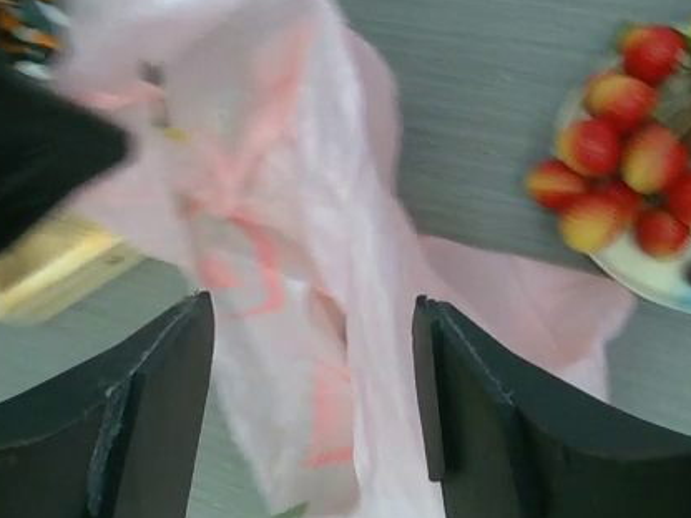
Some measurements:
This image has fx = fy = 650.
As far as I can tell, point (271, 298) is 0.217 m from the camera.
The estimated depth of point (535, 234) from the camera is 0.477 m.
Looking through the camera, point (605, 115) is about 0.416 m away.
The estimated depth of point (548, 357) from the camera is 0.444 m.
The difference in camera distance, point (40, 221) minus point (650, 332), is -0.224 m.
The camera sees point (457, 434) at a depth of 0.109 m.
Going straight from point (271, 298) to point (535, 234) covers 0.308 m.
